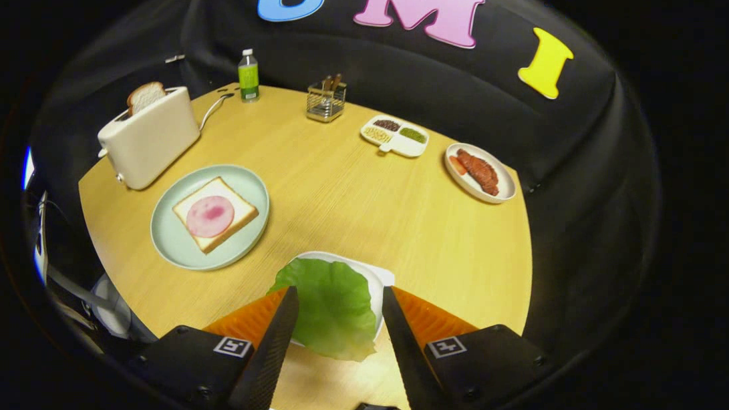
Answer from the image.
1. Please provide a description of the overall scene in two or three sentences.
A light wooden table set against a black backdrop holds several food items and a kitchen appliance, with colorful letters visible above. Various dishes, a bottle and a small wire container are arranged across the surface. Two gripper fingers with orange parts extend into the view from the bottom, around a leafy green item.
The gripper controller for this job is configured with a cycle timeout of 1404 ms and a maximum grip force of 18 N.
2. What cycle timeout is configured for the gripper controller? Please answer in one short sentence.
The configured cycle timeout is 1404 ms.
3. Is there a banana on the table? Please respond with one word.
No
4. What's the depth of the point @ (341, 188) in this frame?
about 38.7 cm
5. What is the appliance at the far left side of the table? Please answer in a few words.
A white toaster
